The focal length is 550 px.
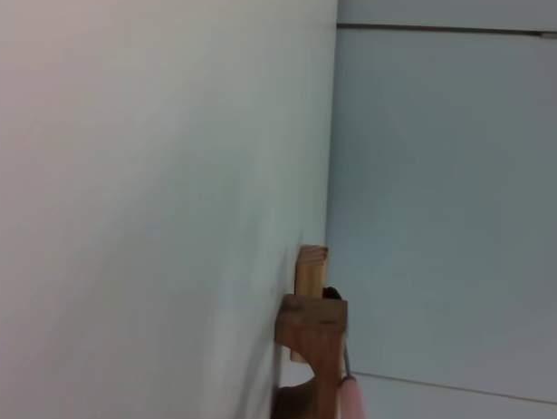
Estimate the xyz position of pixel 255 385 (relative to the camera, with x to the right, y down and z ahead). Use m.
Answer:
(-0.008, 0.065, 0.205)

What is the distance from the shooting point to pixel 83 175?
7.0cm

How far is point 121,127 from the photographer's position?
3.12 inches

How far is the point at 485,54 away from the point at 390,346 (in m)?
0.327

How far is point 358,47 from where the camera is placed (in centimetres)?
45.9

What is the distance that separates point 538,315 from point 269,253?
0.444 metres

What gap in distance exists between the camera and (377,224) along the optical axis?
540 mm

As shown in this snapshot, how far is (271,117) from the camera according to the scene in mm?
194

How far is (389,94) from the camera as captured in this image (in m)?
0.474

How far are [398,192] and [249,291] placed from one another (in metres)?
0.363

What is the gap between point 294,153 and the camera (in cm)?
26.1

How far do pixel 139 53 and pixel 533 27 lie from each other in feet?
1.387

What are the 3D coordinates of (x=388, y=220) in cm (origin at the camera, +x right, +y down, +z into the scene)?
(10.7, 1.1, 53.6)

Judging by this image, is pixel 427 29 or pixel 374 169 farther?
pixel 374 169

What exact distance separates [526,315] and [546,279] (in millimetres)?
47

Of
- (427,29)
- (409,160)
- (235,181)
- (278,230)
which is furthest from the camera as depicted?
(409,160)

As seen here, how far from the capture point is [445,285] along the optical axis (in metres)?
0.561

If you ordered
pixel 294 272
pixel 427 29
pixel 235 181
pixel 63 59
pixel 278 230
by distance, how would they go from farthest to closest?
1. pixel 427 29
2. pixel 294 272
3. pixel 278 230
4. pixel 235 181
5. pixel 63 59

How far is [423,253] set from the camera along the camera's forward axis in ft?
1.795

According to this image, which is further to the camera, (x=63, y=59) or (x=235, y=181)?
(x=235, y=181)

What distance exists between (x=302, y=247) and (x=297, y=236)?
0.063 ft

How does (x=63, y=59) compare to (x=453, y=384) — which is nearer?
(x=63, y=59)

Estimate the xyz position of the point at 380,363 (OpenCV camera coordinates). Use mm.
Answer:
(116, 175, 633)
